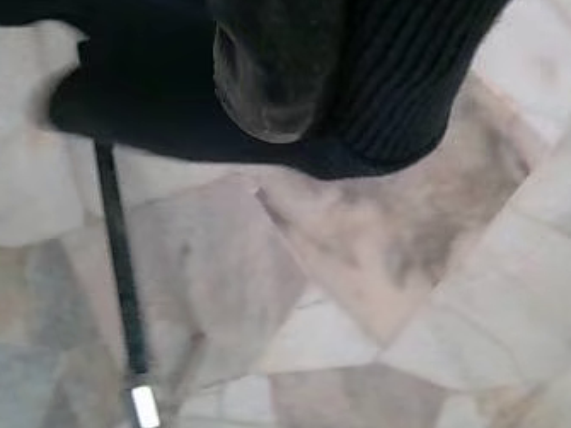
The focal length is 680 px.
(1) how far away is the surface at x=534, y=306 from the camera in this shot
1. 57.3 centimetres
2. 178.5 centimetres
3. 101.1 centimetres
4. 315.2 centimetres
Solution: 3. 101.1 centimetres
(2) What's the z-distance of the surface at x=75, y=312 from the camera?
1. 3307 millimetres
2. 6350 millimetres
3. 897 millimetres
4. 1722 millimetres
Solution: 3. 897 millimetres
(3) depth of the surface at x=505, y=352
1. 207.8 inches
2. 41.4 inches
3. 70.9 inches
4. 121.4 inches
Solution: 2. 41.4 inches
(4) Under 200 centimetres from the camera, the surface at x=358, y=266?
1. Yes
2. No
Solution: 1. Yes
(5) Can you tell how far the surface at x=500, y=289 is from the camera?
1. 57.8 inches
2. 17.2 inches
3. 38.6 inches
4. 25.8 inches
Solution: 3. 38.6 inches
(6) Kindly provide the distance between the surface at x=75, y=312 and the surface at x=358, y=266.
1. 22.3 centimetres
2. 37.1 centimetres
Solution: 2. 37.1 centimetres
